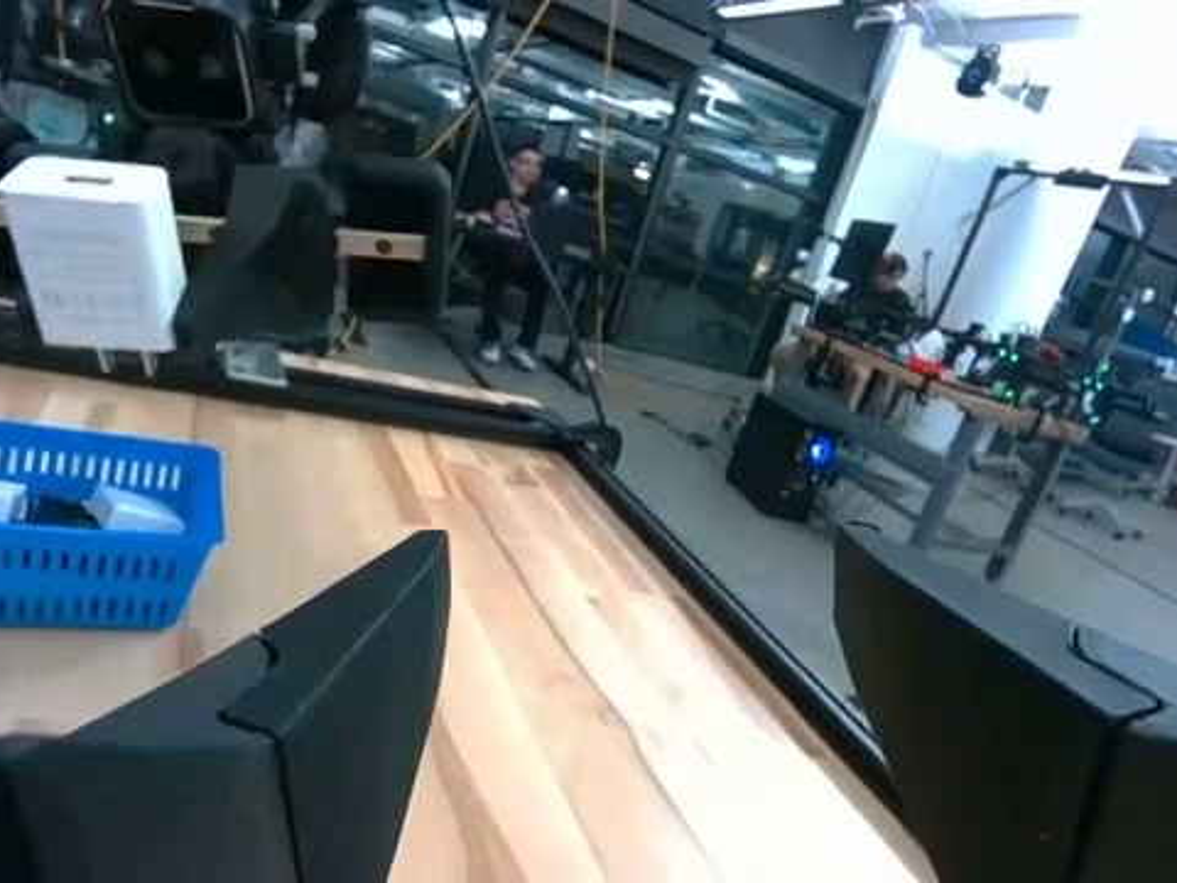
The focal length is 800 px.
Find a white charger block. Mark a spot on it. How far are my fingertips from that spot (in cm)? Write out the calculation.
Where the fingertips would meet: pixel (662, 570), depth ~ 10.9 cm
White charger block: pixel (89, 209), depth ~ 19.9 cm
Ahead = object depth - fingertip depth = 19.9 - 10.9 = 9.0 cm
Right of the fingertips ~ -13.5 cm
Down from the fingertips ~ -7.5 cm
Straight-line distance = sqrt(ahead**2 + right**2 + down**2) = sqrt(9.0**2 + (-13.5)**2 + (-7.5)**2) = 17.9 cm
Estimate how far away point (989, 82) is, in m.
4.55
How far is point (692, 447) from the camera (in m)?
4.22
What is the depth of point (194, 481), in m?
0.45
